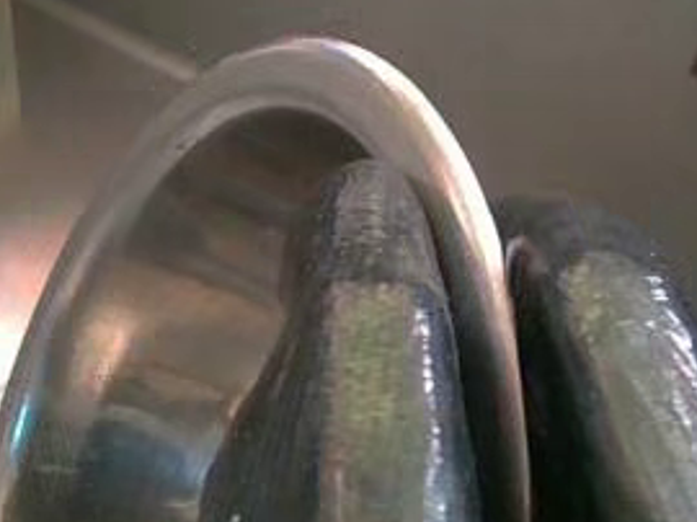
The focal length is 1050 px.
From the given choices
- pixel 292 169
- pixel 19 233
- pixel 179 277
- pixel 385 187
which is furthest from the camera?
pixel 19 233

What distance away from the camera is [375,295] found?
0.069m

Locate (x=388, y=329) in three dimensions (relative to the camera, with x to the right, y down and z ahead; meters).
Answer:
(0.003, 0.004, 0.066)

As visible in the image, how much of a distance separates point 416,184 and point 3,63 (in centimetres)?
38.8

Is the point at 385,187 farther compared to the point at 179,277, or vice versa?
the point at 179,277

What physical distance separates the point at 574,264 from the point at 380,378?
0.020m

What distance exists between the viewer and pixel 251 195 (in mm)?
149

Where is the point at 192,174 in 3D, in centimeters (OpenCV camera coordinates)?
(-2.3, -1.3, 15.2)

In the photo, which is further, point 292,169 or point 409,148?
point 292,169

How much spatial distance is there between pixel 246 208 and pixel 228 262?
0.041ft

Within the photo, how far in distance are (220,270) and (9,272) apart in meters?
0.290

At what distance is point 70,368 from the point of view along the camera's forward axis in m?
0.172

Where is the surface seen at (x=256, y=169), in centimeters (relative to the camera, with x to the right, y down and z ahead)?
(-1.3, -1.3, 14.4)

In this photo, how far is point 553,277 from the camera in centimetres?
7.4

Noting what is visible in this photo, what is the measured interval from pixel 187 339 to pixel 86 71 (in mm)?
364

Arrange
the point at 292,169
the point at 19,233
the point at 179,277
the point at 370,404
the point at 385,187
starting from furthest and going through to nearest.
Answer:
the point at 19,233 → the point at 179,277 → the point at 292,169 → the point at 385,187 → the point at 370,404

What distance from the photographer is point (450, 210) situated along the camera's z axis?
0.084m

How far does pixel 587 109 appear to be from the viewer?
0.388 metres

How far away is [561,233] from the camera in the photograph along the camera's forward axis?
8.0cm

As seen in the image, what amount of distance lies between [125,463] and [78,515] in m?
0.011

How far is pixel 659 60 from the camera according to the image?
0.360m

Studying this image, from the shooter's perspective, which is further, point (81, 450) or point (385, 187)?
point (81, 450)

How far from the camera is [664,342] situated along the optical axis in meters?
0.067
